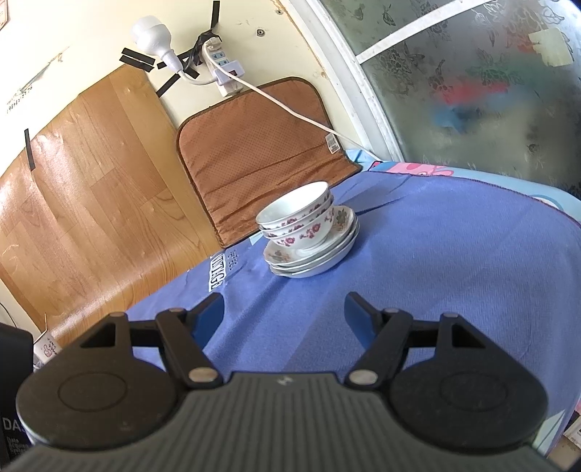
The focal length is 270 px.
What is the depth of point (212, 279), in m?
0.442
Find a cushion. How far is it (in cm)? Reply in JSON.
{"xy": [261, 153], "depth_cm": 62.0}
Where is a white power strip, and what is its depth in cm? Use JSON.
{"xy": [217, 54], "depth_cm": 52.2}
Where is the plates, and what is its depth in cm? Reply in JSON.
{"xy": [316, 254], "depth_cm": 26.7}
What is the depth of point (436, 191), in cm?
30.0
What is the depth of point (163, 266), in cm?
63.1
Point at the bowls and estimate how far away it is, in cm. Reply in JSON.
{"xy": [298, 217], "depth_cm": 27.0}
